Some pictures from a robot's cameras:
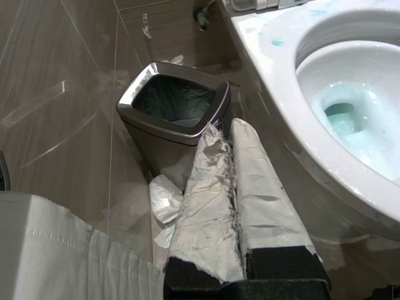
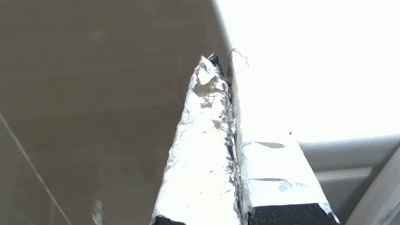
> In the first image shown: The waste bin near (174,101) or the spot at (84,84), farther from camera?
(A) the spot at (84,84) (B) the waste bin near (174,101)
B
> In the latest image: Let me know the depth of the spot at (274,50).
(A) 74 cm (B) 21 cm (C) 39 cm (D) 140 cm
B
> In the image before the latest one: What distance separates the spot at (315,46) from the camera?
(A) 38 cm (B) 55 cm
B
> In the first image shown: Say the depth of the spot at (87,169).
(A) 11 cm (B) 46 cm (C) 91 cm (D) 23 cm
B
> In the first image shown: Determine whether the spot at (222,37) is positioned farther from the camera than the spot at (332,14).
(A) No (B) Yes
B
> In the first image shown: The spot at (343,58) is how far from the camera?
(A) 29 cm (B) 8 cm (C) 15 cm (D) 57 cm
D
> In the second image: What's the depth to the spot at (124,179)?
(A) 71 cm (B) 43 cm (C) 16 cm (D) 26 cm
A
